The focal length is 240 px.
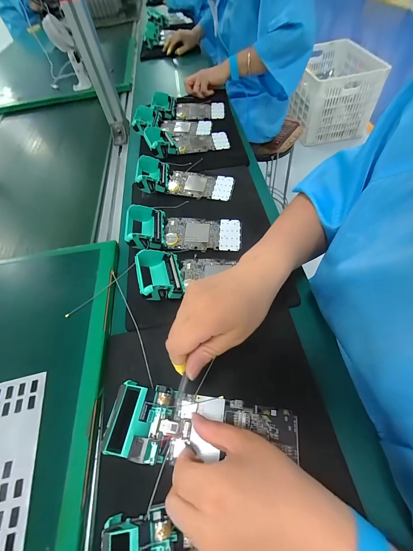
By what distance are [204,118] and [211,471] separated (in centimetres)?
72.5

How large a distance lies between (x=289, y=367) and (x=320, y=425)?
2.75 inches

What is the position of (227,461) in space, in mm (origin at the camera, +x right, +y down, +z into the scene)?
(16, 141, 179)

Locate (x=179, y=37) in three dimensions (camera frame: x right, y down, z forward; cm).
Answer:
(-9.7, -85.2, 89.7)

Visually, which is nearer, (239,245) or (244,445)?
(244,445)

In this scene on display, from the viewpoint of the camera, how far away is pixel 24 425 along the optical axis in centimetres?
26.6

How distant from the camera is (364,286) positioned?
0.217 meters

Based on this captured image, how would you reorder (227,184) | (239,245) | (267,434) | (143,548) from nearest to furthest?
1. (143,548)
2. (267,434)
3. (239,245)
4. (227,184)

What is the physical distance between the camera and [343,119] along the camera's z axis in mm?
1530

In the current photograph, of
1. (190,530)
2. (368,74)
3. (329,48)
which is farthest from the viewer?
(329,48)

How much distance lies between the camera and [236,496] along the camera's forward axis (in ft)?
0.507

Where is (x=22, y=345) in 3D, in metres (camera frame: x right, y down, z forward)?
(-0.534, 0.204, 0.700)

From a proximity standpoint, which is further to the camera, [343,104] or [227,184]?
[343,104]

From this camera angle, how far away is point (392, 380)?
0.638 ft

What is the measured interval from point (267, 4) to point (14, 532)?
34.58 inches

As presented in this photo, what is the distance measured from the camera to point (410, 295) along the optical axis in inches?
7.22

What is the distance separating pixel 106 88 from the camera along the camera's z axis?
564 mm

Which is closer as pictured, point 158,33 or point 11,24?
point 158,33

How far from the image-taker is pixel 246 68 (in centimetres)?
62.3

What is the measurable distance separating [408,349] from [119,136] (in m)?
0.710

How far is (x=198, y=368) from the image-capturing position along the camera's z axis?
21.6 centimetres

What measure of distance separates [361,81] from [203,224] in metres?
1.578

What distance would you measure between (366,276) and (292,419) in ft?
0.542
